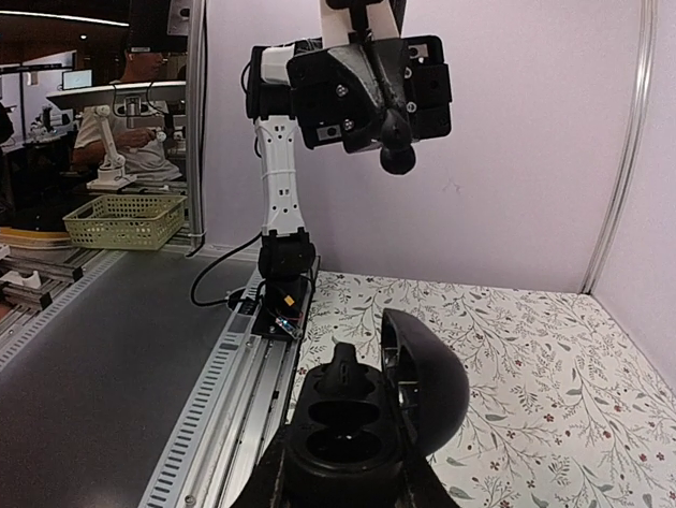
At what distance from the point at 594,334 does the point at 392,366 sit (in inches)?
30.18

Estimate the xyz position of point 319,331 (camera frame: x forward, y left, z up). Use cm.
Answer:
(60.7, 3.2, -13.0)

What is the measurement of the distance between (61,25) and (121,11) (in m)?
0.829

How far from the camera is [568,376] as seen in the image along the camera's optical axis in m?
0.522

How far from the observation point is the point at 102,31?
3275mm

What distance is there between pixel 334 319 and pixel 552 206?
57.9cm

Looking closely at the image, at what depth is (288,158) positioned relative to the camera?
56.7 cm

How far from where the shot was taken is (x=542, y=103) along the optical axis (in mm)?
667

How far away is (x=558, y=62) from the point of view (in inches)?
24.52

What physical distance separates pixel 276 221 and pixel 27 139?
3.568 m

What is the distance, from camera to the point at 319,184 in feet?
2.563

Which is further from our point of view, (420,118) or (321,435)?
(420,118)

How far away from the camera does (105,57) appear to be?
343.2 cm

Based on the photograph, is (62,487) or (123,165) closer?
(62,487)

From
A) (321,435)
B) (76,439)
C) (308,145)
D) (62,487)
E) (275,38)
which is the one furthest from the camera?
(275,38)

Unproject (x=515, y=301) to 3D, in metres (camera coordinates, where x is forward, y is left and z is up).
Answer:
(0.744, -0.395, -0.105)

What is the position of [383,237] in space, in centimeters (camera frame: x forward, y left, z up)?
(82.6, -10.3, 3.6)

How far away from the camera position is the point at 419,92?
213 millimetres

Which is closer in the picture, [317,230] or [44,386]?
[44,386]

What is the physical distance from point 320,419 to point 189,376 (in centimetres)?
46.5

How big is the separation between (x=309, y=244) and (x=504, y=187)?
0.471m

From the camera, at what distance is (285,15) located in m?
0.625

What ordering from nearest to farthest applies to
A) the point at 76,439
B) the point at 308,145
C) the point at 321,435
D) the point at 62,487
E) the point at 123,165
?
1. the point at 321,435
2. the point at 308,145
3. the point at 62,487
4. the point at 76,439
5. the point at 123,165
